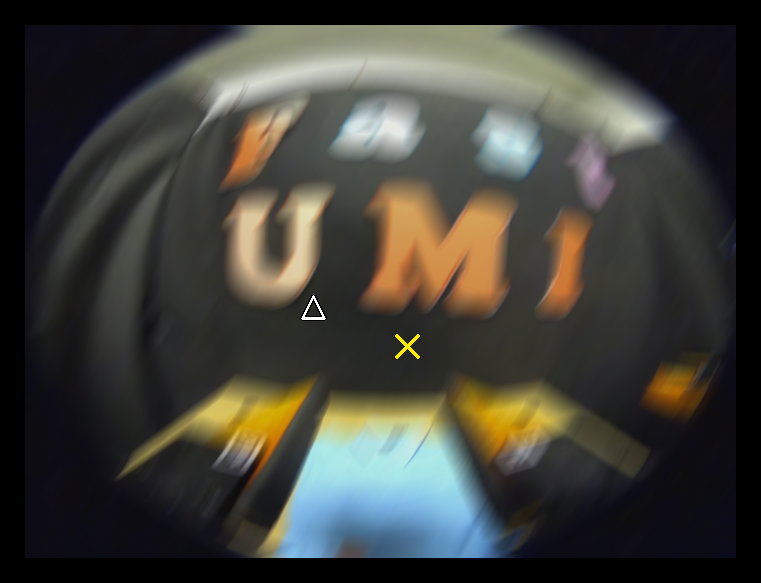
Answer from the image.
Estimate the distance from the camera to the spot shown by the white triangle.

About 24.4 inches.

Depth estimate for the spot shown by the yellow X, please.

About 24.9 inches.

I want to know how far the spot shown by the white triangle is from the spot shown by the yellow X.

About 11.2 inches.

